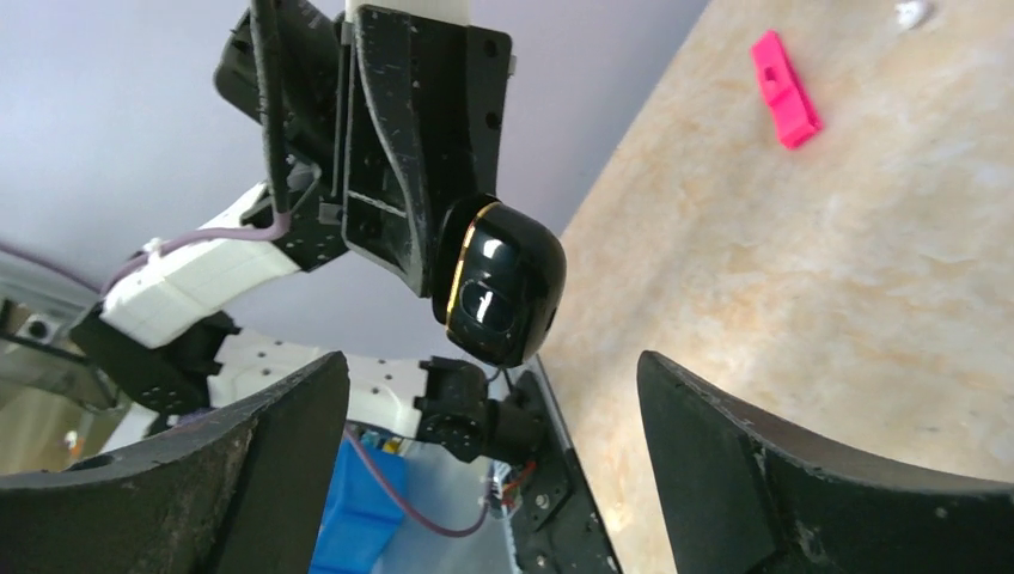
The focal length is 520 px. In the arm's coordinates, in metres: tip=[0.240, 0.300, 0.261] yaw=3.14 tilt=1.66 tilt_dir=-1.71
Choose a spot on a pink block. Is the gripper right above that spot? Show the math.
Pink block: at (786, 107)
Going straight down, the gripper lands at: (943, 558)
Gap right in the picture ≈ 0.092 m (measured parallel to the ground, though from here the point appears left of the landing spot)
Gap up in the picture ≈ 0.324 m
Picture right, in the arm's axes = (cos(yaw), sin(yaw)) = (cos(3.14), sin(3.14)) = (-1.000, 0.002)
Picture up, in the arm's axes = (-sin(yaw), cos(yaw)) = (-0.002, -1.000)
Move = gap right × picture right + gap up × picture up = 0.092 × (-1.000, 0.002) + 0.324 × (-0.002, -1.000) = (-0.093, -0.324) m
Target = tip + move = (0.240, 0.300) + (-0.093, -0.324) = (0.147, -0.024) m
Distance to move = √((-0.093)² + (-0.324)²) = 0.337 m
Lined up (within 0.02 m)? 0.337 ≥ 0.02, so no
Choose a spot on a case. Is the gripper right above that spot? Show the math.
Case: at (502, 281)
Going straight down, the gripper lands at: (943, 558)
Gap right in the picture ≈ 0.013 m (measured parallel to the ground, though from here the point appears left of the landing spot)
Gap up in the picture ≈ 0.020 m
Picture right, in the arm's axes = (cos(yaw), sin(yaw)) = (cos(3.14), sin(3.14)) = (-1.000, 0.002)
Picture up, in the arm's axes = (-sin(yaw), cos(yaw)) = (-0.002, -1.000)
Move = gap right × picture right + gap up × picture up = 0.013 × (-1.000, 0.002) + 0.020 × (-0.002, -1.000) = (-0.013, -0.020) m
Target = tip + move = (0.240, 0.300) + (-0.013, -0.020) = (0.227, 0.280) m
Distance to move = √((-0.013)² + (-0.020)²) = 0.024 m
Lined up (within 0.02 m)? 0.024 ≥ 0.02, so no
